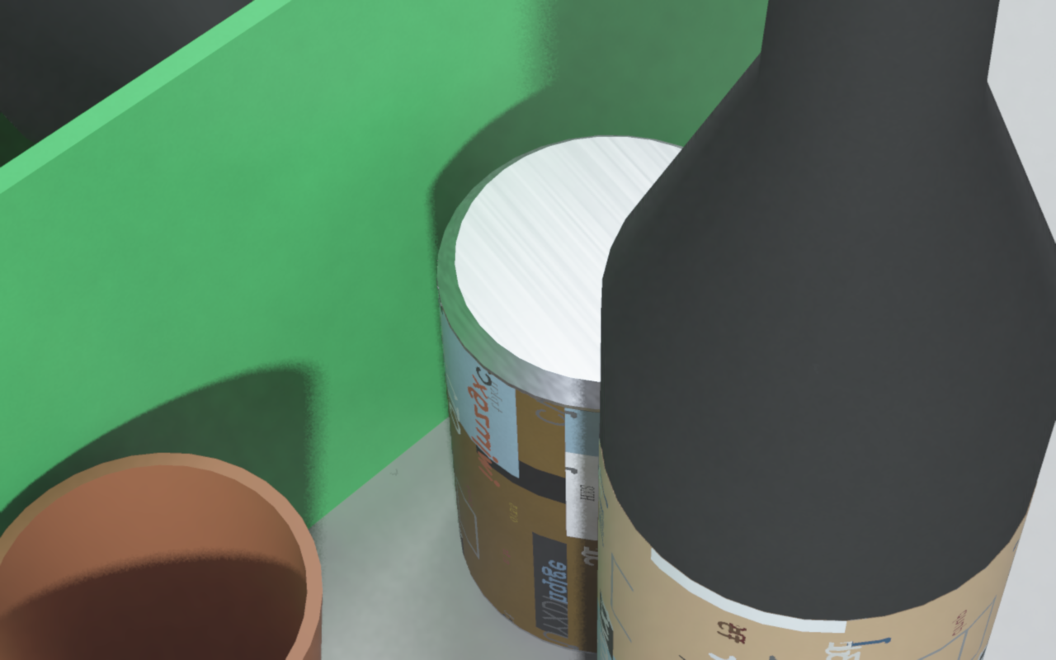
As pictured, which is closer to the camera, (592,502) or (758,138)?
(758,138)

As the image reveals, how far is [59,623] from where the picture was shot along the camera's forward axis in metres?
0.452

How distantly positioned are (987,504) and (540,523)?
15.3 cm

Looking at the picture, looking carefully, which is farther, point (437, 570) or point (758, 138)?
point (437, 570)

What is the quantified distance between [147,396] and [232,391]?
27 millimetres

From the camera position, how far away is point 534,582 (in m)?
0.493

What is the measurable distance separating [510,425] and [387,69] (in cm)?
7.8

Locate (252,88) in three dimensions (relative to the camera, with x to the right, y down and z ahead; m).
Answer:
(-0.054, -0.047, 0.418)

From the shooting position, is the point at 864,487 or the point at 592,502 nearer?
the point at 864,487

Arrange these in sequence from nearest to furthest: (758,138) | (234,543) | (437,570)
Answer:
(758,138) < (234,543) < (437,570)

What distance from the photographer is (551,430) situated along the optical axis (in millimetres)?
440

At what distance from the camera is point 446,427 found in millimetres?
557

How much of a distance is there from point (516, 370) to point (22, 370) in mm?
97

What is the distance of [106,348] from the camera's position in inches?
17.05

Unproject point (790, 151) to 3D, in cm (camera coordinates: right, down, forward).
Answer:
(3.6, -2.5, 29.8)

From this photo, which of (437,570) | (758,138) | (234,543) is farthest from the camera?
(437,570)

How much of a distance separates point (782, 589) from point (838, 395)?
0.150ft

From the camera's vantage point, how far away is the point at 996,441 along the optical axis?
1.060ft

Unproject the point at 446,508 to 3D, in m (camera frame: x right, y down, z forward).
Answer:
(-0.021, 0.045, 0.542)

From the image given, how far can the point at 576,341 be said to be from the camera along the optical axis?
435mm

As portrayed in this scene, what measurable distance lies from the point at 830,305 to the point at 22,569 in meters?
0.200

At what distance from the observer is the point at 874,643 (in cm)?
35.7

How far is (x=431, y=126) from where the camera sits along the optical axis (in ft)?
1.550
